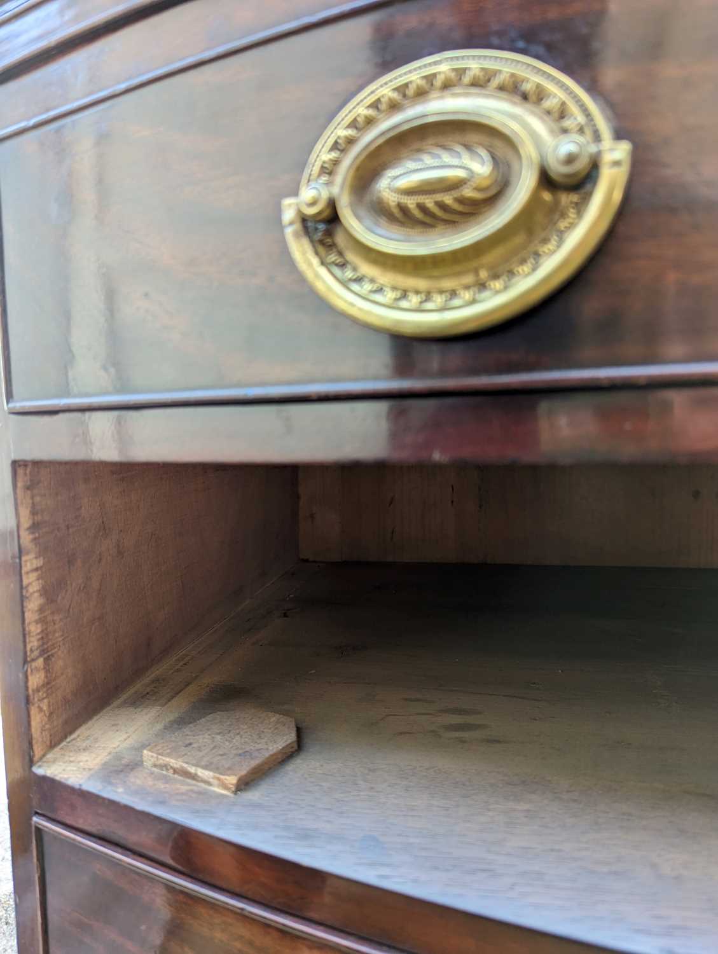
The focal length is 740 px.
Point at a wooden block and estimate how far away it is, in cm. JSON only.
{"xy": [226, 749], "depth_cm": 24.7}
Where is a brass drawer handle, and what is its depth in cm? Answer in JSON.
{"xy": [456, 193], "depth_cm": 17.2}
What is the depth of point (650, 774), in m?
0.226
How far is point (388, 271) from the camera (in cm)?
18.4
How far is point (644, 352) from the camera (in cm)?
17.1
